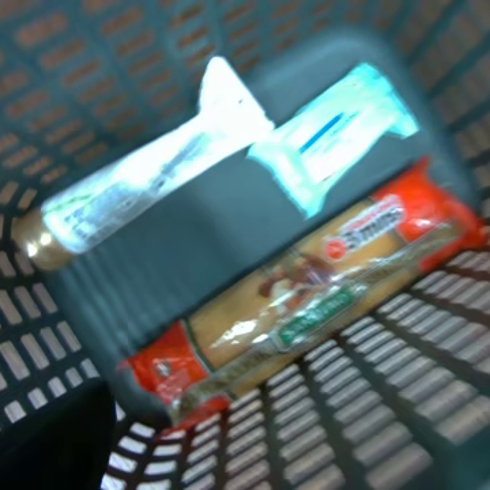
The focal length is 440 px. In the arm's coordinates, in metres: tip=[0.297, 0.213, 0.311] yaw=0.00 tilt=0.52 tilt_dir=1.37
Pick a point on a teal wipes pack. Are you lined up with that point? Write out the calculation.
Teal wipes pack: at (316, 147)
Where the gripper would land: (264, 306)
Offset right in the image: about 0.040 m
Offset up in the image: about 0.129 m
Image right, in the arm's axes = (cos(yaw), sin(yaw)) = (cos(0.00), sin(0.00)) = (1.000, 0.000)
Image up, in the arm's axes = (-sin(yaw), cos(yaw)) = (0.000, 1.000)
Move = offset right * image right + offset up * image up = 0.040 * (1.000, 0.000) + 0.129 * (0.000, 1.000) = (0.040, 0.129) m
Target = tip + move = (0.297, 0.213) + (0.040, 0.129) = (0.337, 0.342) m
Length of the move = sqrt(0.040^2 + 0.129^2) = 0.135 m
Lined up (within 0.02 m)? 0.135 >= 0.02, so no
